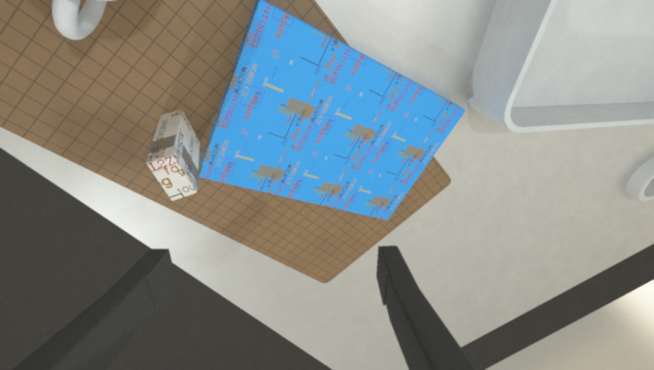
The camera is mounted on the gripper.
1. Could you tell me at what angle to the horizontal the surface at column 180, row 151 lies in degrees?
90°
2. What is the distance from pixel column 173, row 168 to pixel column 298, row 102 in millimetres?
122 mm
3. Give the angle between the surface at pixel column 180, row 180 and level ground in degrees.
0°
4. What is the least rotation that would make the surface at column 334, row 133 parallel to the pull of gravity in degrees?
90°
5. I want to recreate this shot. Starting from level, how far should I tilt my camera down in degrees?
50°
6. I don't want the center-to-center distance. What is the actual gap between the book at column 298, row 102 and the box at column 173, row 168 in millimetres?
7 mm
